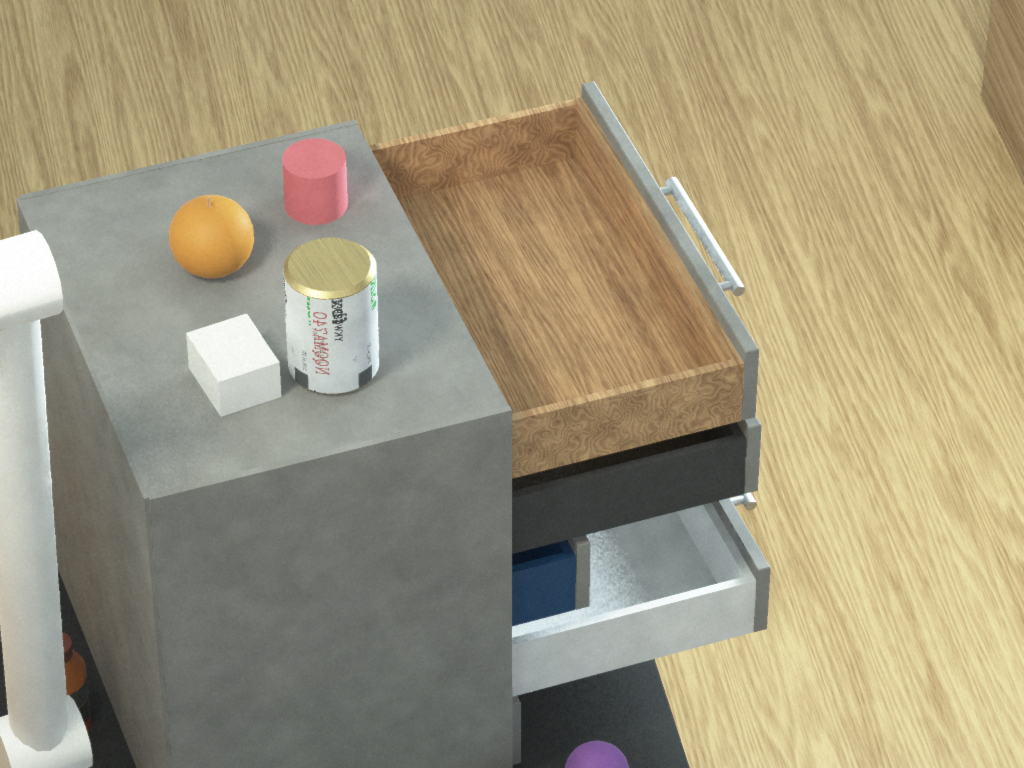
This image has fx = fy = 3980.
Q: Measure the width of the box near (233, 365) from the image. Give it in feet. Just the number.
A: 0.2
Q: the can near (331, 315) broader than 0.5 ft
Reply YES or NO.
A: NO.
Q: How far does the can near (331, 315) extend at its longest? Give it in feet. Just the number.
A: 0.4
Q: Is the cylinder near (315, 181) small enough across to fit a 0.1 ft opening? Reply YES or NO.
A: NO.
